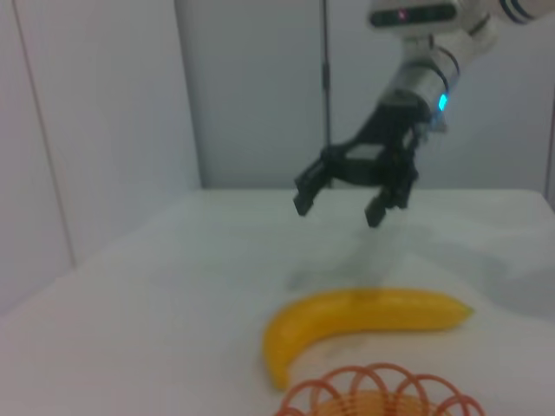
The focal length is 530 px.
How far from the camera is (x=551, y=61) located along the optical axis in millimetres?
832

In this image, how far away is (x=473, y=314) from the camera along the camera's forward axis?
50.1 cm

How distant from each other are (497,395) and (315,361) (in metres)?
0.141

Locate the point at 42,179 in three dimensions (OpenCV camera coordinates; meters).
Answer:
(-0.268, -0.036, 0.626)

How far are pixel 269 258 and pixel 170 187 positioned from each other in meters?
0.316

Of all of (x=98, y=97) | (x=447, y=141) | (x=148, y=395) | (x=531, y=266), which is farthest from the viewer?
(x=447, y=141)

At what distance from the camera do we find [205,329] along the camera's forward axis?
512 millimetres

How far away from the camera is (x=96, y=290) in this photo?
616mm

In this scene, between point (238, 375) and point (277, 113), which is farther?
point (277, 113)

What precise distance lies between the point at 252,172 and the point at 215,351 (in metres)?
0.566

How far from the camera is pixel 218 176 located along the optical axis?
40.27 inches

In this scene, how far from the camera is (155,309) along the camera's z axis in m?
0.560

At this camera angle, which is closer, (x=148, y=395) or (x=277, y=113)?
(x=148, y=395)

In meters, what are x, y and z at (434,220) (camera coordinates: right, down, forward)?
(0.229, 0.014, 0.744)

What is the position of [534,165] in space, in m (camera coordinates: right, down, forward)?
(0.438, -0.076, 0.888)

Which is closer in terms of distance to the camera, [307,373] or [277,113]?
[307,373]

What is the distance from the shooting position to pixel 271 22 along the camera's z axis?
0.906 meters

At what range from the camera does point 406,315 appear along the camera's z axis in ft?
1.565

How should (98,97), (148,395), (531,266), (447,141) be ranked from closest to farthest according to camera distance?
(148,395) → (531,266) → (98,97) → (447,141)

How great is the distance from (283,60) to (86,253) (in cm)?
46.9

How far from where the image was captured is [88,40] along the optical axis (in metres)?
0.701

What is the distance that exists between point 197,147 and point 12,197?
1.527ft

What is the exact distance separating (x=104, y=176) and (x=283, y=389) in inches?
17.42
